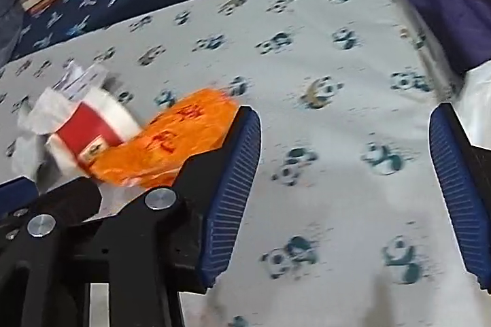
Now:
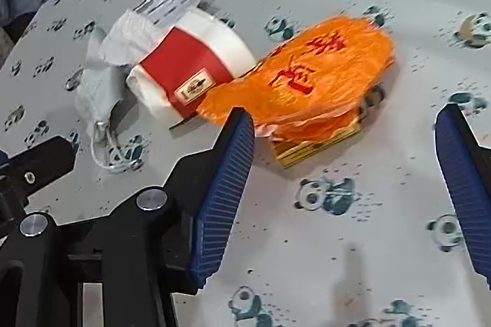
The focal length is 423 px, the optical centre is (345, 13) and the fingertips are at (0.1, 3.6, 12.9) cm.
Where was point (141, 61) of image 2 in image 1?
[57, 130]
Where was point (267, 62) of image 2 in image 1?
[147, 129]
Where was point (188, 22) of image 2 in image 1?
[91, 97]
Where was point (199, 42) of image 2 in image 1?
[97, 114]
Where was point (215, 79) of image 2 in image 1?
[108, 144]
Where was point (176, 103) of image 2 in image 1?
[80, 164]
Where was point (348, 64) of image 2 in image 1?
[200, 129]
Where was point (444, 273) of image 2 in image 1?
[272, 295]
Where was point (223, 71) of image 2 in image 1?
[114, 137]
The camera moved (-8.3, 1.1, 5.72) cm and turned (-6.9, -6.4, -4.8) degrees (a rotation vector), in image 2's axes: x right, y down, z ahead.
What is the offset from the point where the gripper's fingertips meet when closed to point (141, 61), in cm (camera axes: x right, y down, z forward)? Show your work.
Match in image 1: (57, 130)
Lens distortion: too large to triangulate
Depth by eye: about 30.1 cm
Right of the camera: about -15.9 cm
Down from the camera: about 3.7 cm
Offset = (right, down, depth) - fingertips = (-15.9, 3.7, 30.1) - (0.1, 3.6, 12.9) = (-16.0, 0.1, 17.2) cm
Between the fingers? no
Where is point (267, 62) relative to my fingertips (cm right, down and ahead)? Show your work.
Match in image 1: (147, 129)
Lens distortion: too large to triangulate
Depth by eye: about 28.8 cm
Right of the camera = (x - centre x) * depth / focal length = (267 - 345) * 28.8 / 423 = -5.3 cm
Down from the camera = (y - centre y) * depth / focal length = (62 - 13) * 28.8 / 423 = 3.3 cm
Offset = (right, down, depth) - fingertips = (-5.3, 3.3, 28.8) - (0.1, 3.6, 12.9) = (-5.4, -0.3, 15.9) cm
Between the fingers? no
